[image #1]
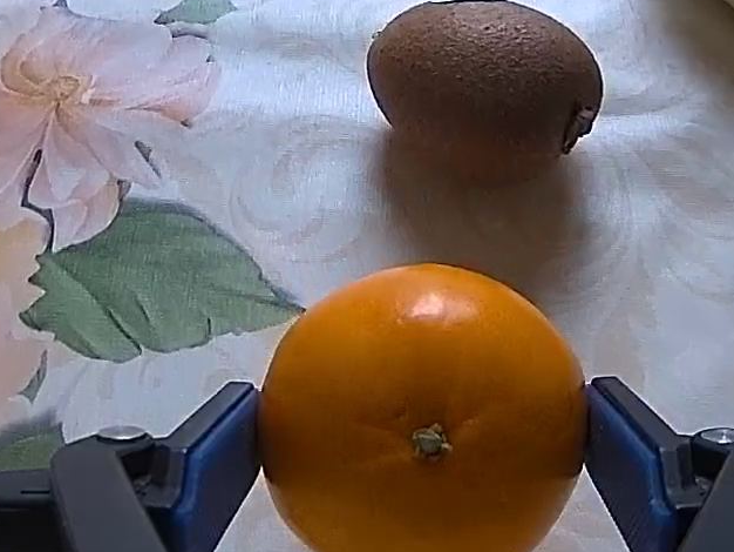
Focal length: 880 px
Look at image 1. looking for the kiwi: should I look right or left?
right
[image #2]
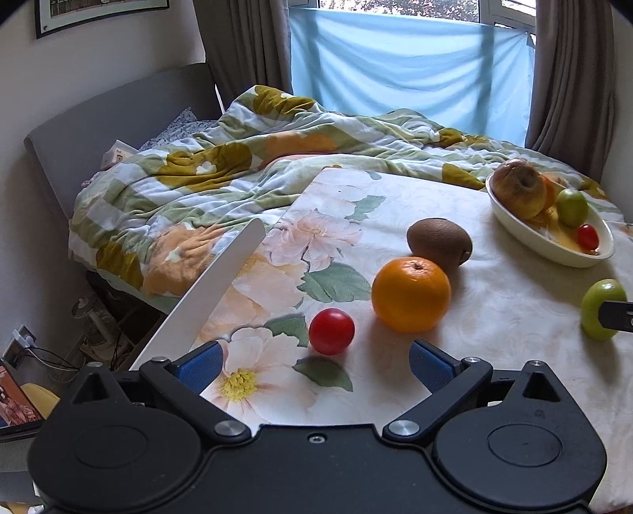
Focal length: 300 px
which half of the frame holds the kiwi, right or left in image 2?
right
